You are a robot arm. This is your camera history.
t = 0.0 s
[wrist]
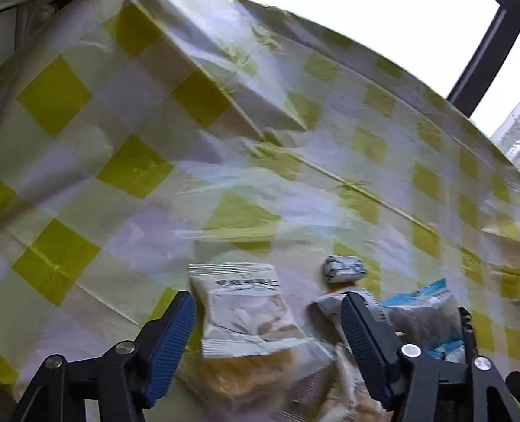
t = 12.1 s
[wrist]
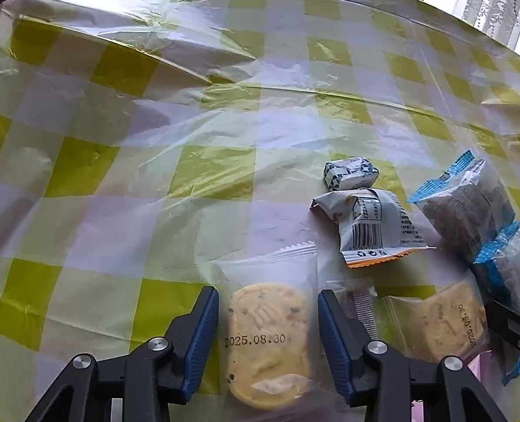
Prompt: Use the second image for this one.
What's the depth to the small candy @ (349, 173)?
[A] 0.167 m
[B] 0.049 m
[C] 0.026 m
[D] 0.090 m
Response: A

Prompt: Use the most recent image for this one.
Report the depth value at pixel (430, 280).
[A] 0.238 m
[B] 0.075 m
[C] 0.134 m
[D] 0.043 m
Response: C

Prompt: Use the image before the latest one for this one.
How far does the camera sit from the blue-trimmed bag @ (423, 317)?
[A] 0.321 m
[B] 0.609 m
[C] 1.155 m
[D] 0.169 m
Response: D

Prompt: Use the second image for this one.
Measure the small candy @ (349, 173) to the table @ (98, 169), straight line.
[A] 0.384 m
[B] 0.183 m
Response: B

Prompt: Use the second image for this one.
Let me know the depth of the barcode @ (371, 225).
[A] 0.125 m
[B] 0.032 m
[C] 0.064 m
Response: A

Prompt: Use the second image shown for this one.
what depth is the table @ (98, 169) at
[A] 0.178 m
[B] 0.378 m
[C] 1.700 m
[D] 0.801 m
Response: A

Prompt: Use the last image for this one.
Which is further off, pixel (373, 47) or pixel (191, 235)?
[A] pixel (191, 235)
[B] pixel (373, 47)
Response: B

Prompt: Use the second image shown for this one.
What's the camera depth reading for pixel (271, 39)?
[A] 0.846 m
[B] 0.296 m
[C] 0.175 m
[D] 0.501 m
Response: B

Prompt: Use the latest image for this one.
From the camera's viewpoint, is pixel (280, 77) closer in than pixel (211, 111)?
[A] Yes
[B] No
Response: B

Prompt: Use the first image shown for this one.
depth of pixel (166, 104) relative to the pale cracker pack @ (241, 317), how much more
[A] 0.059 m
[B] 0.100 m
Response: B

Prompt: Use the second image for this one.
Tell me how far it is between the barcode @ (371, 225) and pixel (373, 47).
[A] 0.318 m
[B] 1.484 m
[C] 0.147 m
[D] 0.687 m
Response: A

